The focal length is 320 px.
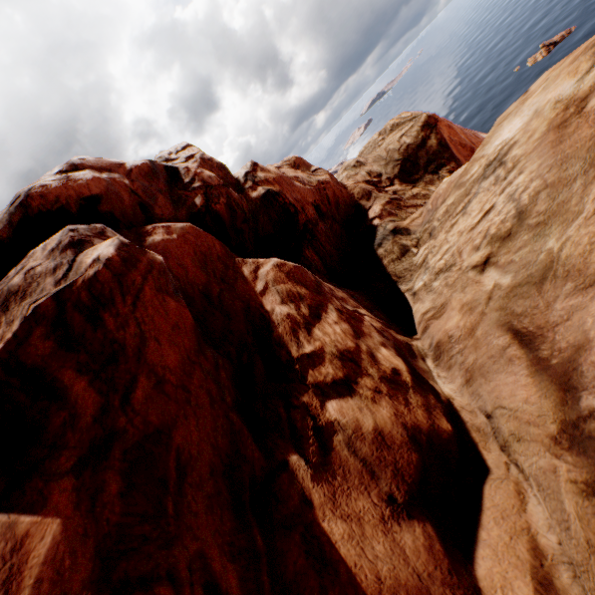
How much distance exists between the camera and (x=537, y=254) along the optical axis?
6.73 m

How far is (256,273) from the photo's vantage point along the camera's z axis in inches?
366

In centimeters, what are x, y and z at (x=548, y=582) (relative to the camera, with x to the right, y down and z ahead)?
(343, 389, 431)

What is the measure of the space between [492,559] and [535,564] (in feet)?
1.75

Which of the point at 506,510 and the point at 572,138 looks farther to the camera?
the point at 572,138

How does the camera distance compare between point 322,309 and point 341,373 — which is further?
point 322,309

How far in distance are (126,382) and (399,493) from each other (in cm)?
467

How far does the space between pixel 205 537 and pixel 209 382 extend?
8.15 ft

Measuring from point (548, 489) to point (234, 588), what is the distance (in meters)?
4.65

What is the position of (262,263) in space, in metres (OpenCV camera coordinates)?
(-1.06, -1.03, 9.70)

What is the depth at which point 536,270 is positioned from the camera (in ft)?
21.7

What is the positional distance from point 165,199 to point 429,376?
1015cm

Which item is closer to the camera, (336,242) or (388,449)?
(388,449)

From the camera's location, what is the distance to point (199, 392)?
18.7 feet

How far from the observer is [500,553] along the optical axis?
4707mm

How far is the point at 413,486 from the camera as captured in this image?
5.26 meters

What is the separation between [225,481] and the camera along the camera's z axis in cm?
499

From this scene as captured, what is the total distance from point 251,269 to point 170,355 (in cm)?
448

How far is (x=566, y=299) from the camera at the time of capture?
564 centimetres

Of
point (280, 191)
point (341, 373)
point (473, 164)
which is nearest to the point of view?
point (341, 373)

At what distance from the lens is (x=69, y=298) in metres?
4.82

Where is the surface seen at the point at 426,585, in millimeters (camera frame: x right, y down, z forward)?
(1745, 3904, 4300)

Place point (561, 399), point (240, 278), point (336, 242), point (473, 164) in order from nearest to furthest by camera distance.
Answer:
point (561, 399)
point (240, 278)
point (473, 164)
point (336, 242)
